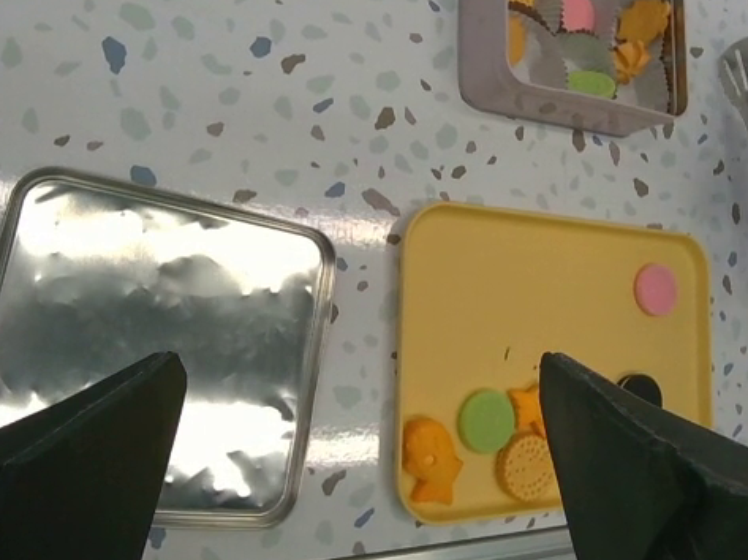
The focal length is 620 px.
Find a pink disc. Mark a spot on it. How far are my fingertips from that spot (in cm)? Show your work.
Where the fingertips would meet: at (358, 365), depth ≈ 14.8 cm
Pink disc: at (655, 280), depth ≈ 52.5 cm
Ahead = object depth - fingertip depth = 52.5 - 14.8 = 37.7 cm
Right of the fingertips ≈ 23.3 cm
Down from the fingertips ≈ -0.9 cm
Straight-line distance = sqrt(ahead^2 + right^2 + down^2) = sqrt(37.7^2 + 23.3^2 + (-0.9)^2) = 44.3 cm
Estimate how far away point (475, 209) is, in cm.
44.9
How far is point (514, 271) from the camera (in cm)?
46.8
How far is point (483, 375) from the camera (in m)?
0.447
